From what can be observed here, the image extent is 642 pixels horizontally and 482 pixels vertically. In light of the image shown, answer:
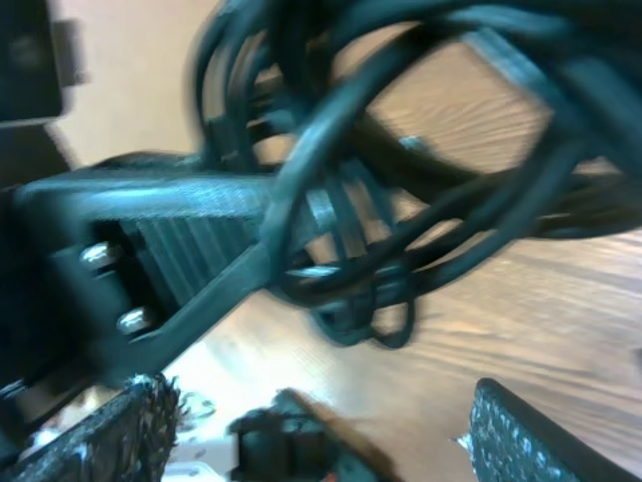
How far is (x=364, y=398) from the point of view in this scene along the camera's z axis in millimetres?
583

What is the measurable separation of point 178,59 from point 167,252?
0.943m

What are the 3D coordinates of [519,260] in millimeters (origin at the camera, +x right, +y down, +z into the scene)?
(217, 21, 468)

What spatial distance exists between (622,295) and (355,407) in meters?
0.354

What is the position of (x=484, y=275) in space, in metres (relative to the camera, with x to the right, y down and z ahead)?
(0.189, 0.039, 0.497)

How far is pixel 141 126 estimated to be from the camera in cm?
92.5

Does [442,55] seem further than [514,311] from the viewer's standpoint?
Yes

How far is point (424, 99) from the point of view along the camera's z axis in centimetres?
66.7

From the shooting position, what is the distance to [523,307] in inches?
17.74

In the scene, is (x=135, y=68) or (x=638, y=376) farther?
(x=135, y=68)

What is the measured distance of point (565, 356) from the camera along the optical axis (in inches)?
15.98

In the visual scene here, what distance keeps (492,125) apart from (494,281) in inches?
8.17

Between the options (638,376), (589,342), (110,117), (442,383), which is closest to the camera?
(638,376)

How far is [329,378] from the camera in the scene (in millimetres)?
645

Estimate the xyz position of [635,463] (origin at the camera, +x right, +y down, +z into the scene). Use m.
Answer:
(0.254, 0.179, 0.342)

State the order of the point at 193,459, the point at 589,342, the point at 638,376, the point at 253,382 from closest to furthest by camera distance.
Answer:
the point at 638,376 → the point at 589,342 → the point at 193,459 → the point at 253,382

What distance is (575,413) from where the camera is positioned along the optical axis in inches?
15.14

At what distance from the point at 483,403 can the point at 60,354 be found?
11.5 cm

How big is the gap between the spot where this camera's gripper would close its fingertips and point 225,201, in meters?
0.055

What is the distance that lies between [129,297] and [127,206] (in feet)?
0.088

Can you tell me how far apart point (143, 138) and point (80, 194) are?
2.954 feet

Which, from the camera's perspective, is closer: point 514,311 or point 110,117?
point 514,311

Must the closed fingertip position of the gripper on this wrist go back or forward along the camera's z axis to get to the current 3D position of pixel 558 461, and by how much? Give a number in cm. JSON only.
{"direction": "back", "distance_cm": 3.4}

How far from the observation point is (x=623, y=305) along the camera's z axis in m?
0.380

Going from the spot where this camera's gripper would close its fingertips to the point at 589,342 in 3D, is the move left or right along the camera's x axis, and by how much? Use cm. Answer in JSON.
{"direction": "right", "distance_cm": 24.6}

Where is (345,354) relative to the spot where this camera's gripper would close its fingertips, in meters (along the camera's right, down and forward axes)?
(0.035, 0.130, 0.539)

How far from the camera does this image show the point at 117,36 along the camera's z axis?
0.871 meters
